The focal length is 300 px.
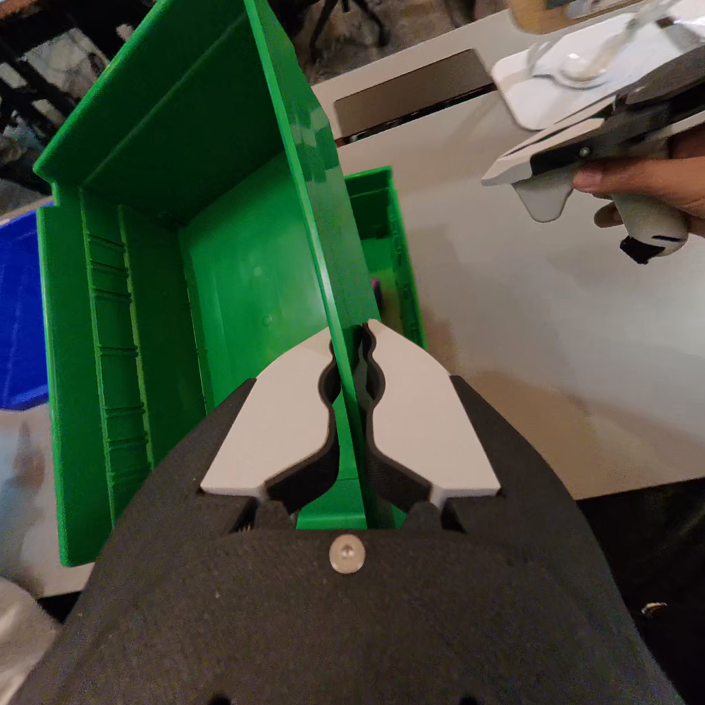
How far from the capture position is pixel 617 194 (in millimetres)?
224

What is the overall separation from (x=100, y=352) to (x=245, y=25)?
8.87 inches

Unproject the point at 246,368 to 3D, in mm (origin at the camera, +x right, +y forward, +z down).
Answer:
(-88, 246, 13)

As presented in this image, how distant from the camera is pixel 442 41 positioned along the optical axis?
52.8 cm

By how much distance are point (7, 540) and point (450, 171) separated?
83.6 cm

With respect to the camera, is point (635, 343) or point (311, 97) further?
point (635, 343)

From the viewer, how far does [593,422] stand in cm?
31.2

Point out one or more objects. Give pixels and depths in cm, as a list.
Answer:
- empty green bin [236,274]: 25.6 cm

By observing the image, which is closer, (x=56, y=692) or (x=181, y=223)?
(x=56, y=692)

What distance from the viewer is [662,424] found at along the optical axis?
0.982ft

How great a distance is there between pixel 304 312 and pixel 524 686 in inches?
8.17

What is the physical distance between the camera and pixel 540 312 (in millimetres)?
357

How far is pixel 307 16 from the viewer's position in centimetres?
179.2

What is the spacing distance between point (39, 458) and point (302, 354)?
1.958 feet

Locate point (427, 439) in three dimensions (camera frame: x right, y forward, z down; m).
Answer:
(0.019, 0.075, 0.022)

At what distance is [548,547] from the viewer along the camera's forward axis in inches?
2.13

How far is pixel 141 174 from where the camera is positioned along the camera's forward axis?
0.239 meters

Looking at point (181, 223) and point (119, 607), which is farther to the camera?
point (181, 223)
